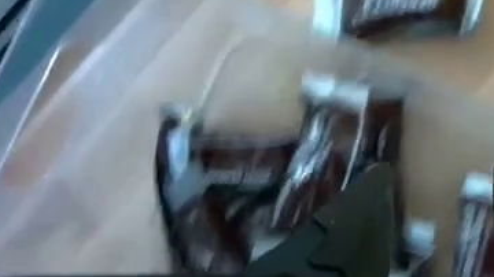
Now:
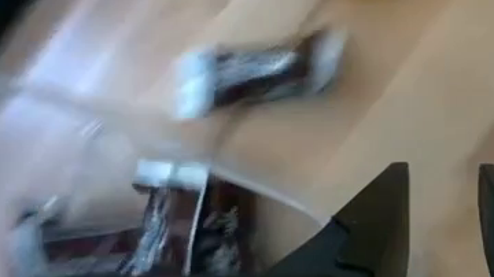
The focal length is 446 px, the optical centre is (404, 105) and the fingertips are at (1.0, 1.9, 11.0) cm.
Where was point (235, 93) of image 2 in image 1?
[379, 25]
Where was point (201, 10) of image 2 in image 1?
out of view
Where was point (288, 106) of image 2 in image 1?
[429, 43]
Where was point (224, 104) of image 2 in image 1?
[362, 35]
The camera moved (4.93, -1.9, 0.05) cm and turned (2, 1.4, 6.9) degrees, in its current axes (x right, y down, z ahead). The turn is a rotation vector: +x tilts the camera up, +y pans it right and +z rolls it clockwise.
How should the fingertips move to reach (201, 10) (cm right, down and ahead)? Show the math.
Same point in image 1: out of view, so can't triangulate
Estimated depth ≈ 20.5 cm
Right of the camera = (x − centre x) × depth / focal length = (201 − 404) × 20.5 / 446 = -9.3 cm
Down from the camera = (y − centre y) × depth / focal length = (10 − 105) × 20.5 / 446 = -4.4 cm
From the fingertips = (right, down, depth) − fingertips = (-9.3, -4.4, 20.5) − (1.0, 1.9, 11.0) = (-10.3, -6.3, 9.5) cm
Between the fingers? no
